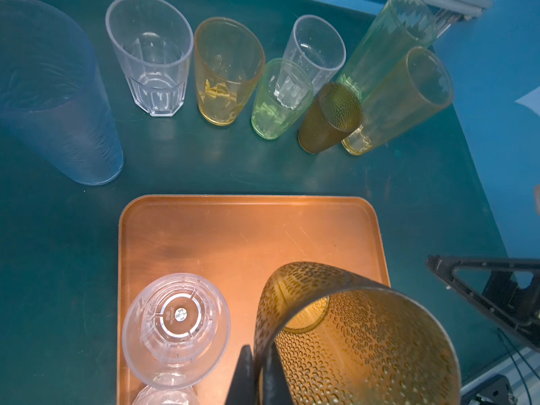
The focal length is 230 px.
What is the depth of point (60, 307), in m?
0.234
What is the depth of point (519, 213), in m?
0.481
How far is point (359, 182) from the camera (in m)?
0.400
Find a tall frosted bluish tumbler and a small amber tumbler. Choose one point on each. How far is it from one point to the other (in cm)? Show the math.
Tall frosted bluish tumbler: pixel (15, 55), depth ≈ 17.2 cm
Small amber tumbler: pixel (229, 80), depth ≈ 25.5 cm
Gap across the image ≈ 15.5 cm
Depth gap = 25.5 - 17.2 = 8.3 cm
Straight-line distance = √(gap across the image² + depth gap²) = √(15.5² + 8.3²) = 17.6 cm
